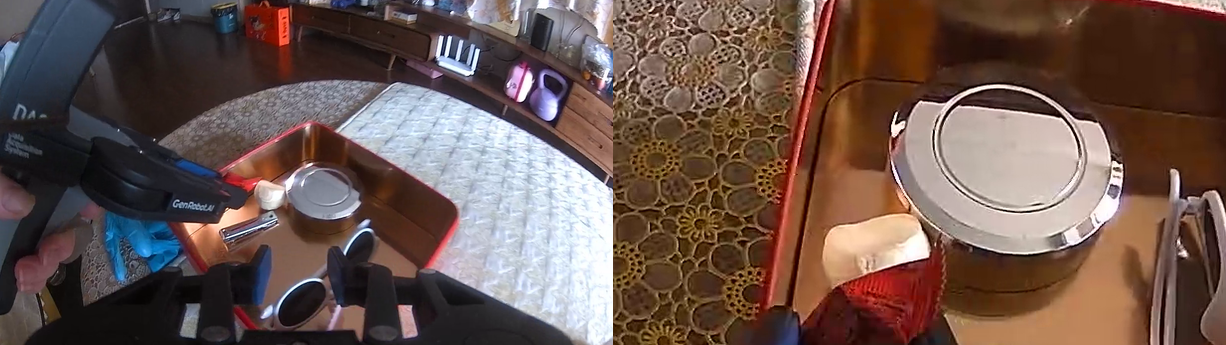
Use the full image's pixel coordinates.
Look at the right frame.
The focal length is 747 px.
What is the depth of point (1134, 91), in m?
0.27
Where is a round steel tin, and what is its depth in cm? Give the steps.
Pixel: (1006, 171)
Edge pixels: (895, 185), (1122, 185)
Apparent span = 1122 − 895 = 227 px
Physical span ≈ 7.1 cm
Distance from the camera = focal length × physical span ÷ apparent span = 747 × 7.1 ÷ 227 = 23.4 cm
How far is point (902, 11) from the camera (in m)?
0.24
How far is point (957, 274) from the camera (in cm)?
22.4
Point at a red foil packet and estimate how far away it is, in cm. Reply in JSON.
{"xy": [872, 320], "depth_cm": 14.4}
